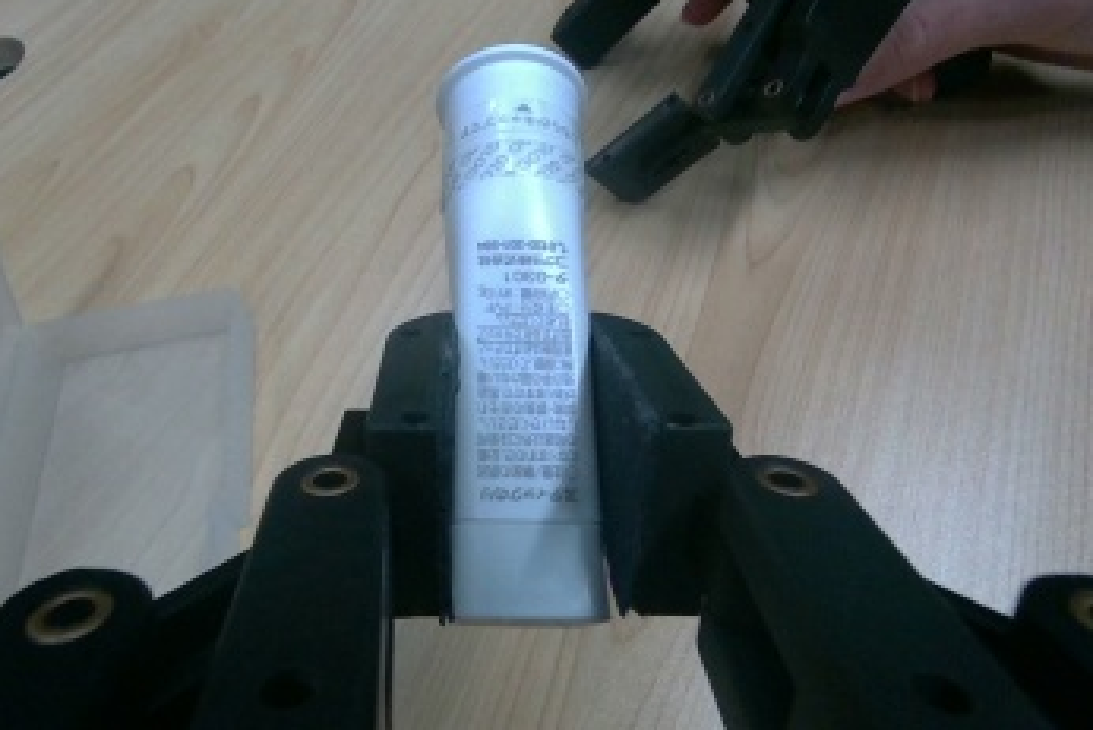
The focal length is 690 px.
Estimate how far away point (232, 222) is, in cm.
26.1
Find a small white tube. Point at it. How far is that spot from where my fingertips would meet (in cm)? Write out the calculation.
Where the fingertips would meet: pixel (517, 390), depth ~ 11.2 cm
Small white tube: pixel (525, 557), depth ~ 8.4 cm
Ahead = object depth - fingertip depth = 8.4 - 11.2 = -2.8 cm
Right of the fingertips ~ -0.2 cm
Down from the fingertips ~ 1.9 cm
Distance = sqrt(ahead**2 + right**2 + down**2) = sqrt((-2.8)**2 + (-0.2)**2 + 1.9**2) = 3.4 cm
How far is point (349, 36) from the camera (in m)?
0.323
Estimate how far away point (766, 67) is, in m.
0.195
